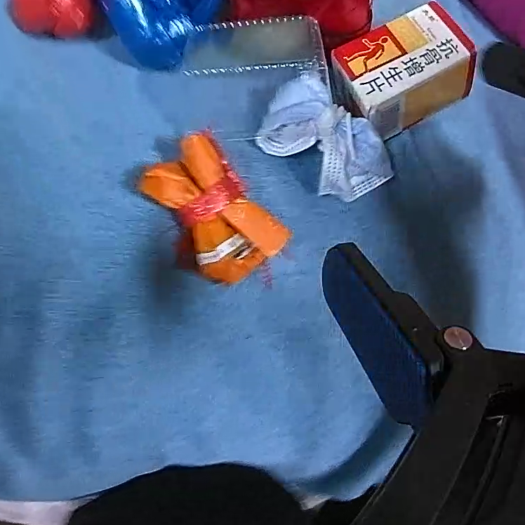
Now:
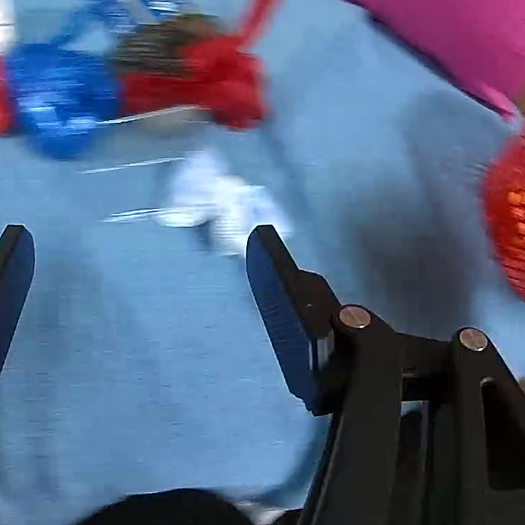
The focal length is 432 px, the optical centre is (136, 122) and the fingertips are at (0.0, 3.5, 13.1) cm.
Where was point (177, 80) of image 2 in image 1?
out of view
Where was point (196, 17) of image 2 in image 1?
out of view
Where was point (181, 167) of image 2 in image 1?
[280, 90]
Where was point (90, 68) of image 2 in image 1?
out of view
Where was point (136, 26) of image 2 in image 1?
out of view
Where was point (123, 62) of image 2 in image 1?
out of view
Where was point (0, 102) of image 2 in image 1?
[88, 1]
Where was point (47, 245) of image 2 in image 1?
[128, 158]
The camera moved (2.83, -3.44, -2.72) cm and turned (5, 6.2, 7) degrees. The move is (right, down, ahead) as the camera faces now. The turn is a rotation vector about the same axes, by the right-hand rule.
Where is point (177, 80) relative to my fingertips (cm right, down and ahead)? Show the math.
Same point in image 1: out of view, so can't triangulate
Depth by eye ≈ 27.0 cm
Right of the camera = (x - centre x) × depth / focal length = (177 - 136) × 27.0 / 432 = 2.6 cm
Down from the camera = (y - centre y) × depth / focal length = (80 - 122) × 27.0 / 432 = -2.6 cm
Offset = (right, down, depth) - fingertips = (2.6, -2.6, 27.0) - (0.0, 3.5, 13.1) = (2.6, -6.1, 13.9) cm
Between the fingers? no
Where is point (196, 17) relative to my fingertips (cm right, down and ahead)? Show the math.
Same point in image 1: out of view, so can't triangulate
Depth by eye ≈ 34.8 cm
Right of the camera ≈ 5.0 cm
Down from the camera ≈ -8.7 cm
Offset = (right, down, depth) - fingertips = (5.0, -8.7, 34.8) - (0.0, 3.5, 13.1) = (5.0, -12.2, 21.7) cm
Between the fingers? no
